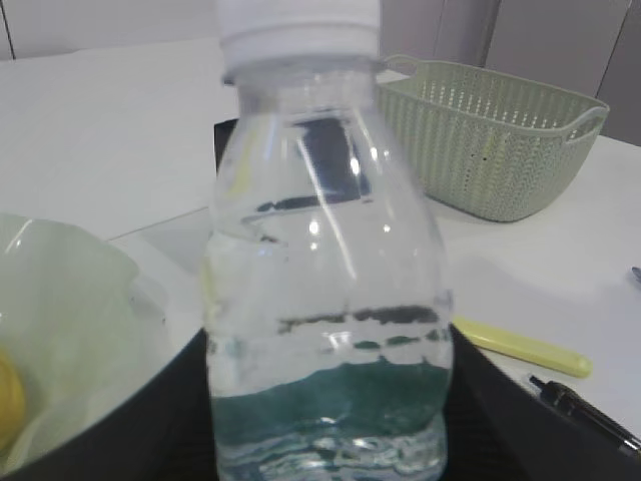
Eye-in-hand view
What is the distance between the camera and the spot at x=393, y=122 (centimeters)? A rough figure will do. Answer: 47 cm
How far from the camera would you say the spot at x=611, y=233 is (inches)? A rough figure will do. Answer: 17 in
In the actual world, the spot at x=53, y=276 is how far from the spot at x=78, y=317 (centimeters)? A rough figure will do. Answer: 3 cm
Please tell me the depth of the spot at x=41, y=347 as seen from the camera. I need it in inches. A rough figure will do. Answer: 10 in
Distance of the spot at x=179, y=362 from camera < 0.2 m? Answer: Yes
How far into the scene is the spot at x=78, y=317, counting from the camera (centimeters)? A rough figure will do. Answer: 27 cm
